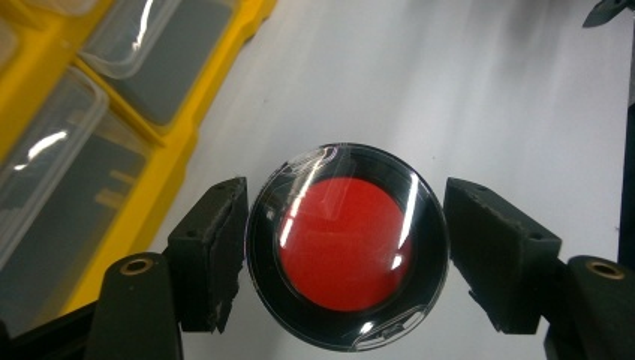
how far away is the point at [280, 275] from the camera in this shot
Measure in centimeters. 8.4cm
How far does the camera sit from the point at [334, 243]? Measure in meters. 0.086m
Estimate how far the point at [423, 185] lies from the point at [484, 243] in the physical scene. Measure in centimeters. 2.2cm
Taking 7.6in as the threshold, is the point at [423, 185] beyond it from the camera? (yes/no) no
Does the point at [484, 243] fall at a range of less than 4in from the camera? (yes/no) yes
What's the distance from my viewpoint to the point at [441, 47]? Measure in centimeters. 26.1cm
